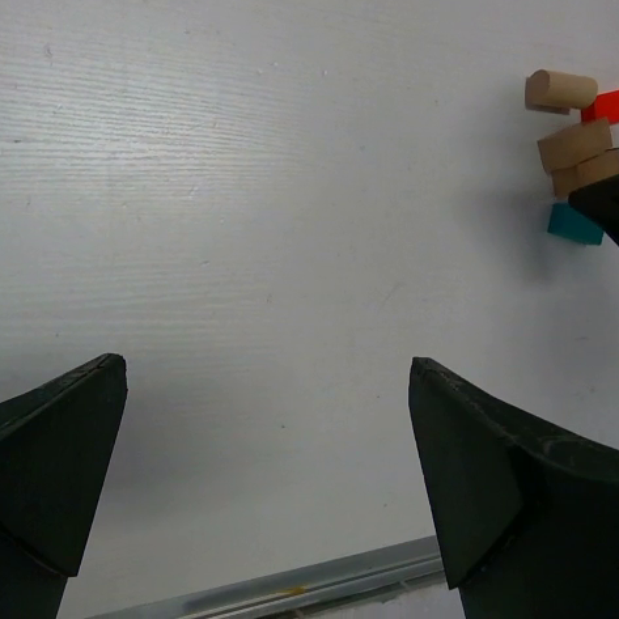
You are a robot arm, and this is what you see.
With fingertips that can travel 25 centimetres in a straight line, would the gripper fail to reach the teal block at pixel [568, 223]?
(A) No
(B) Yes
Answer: B
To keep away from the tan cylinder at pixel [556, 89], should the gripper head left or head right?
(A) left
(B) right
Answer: A
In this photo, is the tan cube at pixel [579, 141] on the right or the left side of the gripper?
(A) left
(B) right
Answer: B
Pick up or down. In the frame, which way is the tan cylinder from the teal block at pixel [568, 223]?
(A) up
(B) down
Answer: A
